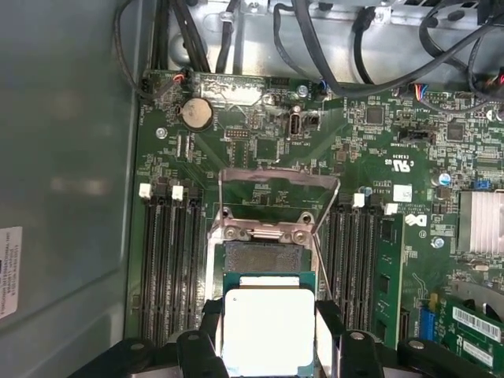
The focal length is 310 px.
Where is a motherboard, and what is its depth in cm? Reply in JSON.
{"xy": [406, 161], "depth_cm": 22.0}
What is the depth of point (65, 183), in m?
0.138
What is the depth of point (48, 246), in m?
0.128
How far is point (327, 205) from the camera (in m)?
0.214
